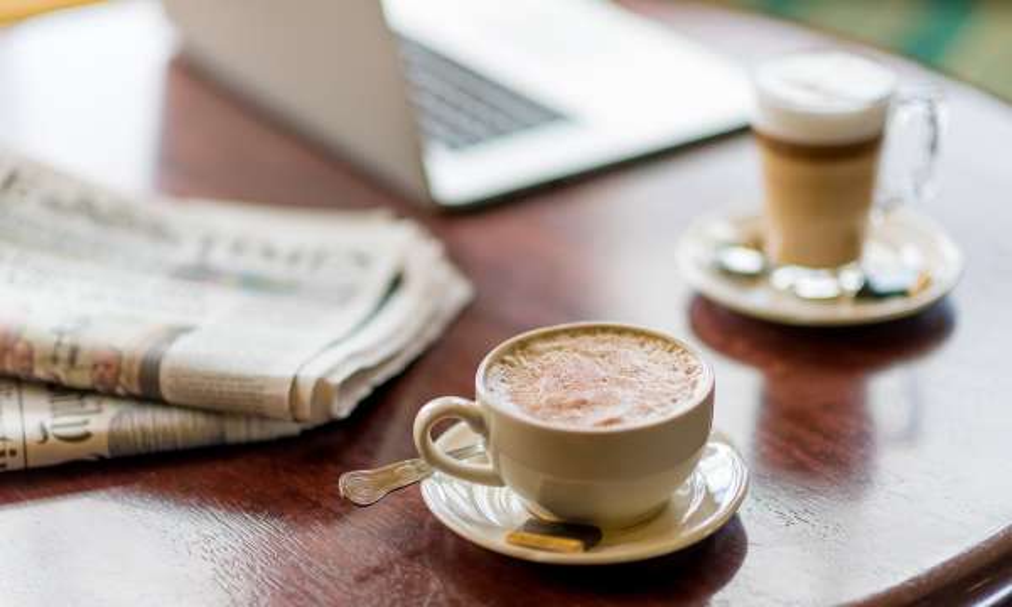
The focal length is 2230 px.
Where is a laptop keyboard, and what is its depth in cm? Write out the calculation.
Location: (464, 102)
Opposite edges: (407, 76), (564, 118)
Apparent span = sqrt((564 - 407)**2 + (118 - 76)**2) = 163 px
True span ~ 10.6 cm
Distance from the camera = focal length * true span / apparent span = 2230 * 10.6 / 163 = 145.0 cm
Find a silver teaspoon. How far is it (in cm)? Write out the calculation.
Location: (392, 478)
Opposite edges: (341, 493), (483, 447)
Apparent span = sqrt((483 - 341)**2 + (493 - 447)**2) = 149 px
True span ~ 6.8 cm
Distance from the camera = focal length * true span / apparent span = 2230 * 6.8 / 149 = 101.8 cm
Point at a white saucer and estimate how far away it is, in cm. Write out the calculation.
Location: (614, 545)
Opposite edges: (432, 511), (739, 504)
Apparent span = sqrt((739 - 432)**2 + (511 - 504)**2) = 307 px
True span ~ 13.4 cm
Distance from the camera = focal length * true span / apparent span = 2230 * 13.4 / 307 = 97.3 cm
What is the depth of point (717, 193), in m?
1.327
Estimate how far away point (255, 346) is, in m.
1.111
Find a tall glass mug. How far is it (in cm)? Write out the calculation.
Location: (834, 162)
Opposite edges: (808, 297), (854, 56)
Apparent span = sqrt((854 - 808)**2 + (297 - 56)**2) = 245 px
True span ~ 13.1 cm
Distance from the camera = focal length * true span / apparent span = 2230 * 13.1 / 245 = 119.2 cm
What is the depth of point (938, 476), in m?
1.010
